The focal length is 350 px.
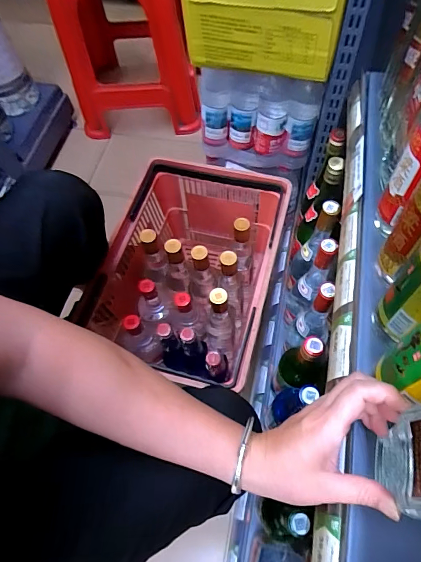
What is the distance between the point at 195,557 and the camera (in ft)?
2.245

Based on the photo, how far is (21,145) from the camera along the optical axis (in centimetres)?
127.4

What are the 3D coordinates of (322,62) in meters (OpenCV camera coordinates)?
(0.184, -0.343, 0.588)

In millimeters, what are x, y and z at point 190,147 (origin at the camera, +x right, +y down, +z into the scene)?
(-60, -457, 1309)

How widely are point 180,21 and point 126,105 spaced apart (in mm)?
320

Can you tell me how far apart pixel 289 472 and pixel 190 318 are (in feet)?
1.717

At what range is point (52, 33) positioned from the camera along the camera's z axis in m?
1.835

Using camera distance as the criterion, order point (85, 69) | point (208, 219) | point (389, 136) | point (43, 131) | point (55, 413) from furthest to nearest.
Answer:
1. point (43, 131)
2. point (85, 69)
3. point (208, 219)
4. point (389, 136)
5. point (55, 413)

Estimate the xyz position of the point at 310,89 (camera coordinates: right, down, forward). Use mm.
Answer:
(196, -359, 699)

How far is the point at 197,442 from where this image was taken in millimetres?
272

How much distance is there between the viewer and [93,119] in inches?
51.27

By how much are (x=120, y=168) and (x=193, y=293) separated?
0.791m

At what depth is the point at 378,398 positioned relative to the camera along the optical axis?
23.3 cm

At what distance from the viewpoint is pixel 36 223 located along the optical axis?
1.834 ft

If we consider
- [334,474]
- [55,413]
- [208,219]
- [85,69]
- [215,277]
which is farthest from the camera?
[85,69]

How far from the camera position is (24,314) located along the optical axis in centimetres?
28.9

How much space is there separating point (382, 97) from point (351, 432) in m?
0.478

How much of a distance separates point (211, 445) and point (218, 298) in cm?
36.1

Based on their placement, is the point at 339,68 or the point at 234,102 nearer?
the point at 339,68

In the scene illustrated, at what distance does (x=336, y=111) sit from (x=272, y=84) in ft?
0.448

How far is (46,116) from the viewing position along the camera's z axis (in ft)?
4.240

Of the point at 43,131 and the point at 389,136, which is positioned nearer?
the point at 389,136

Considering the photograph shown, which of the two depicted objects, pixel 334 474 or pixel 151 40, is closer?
pixel 334 474
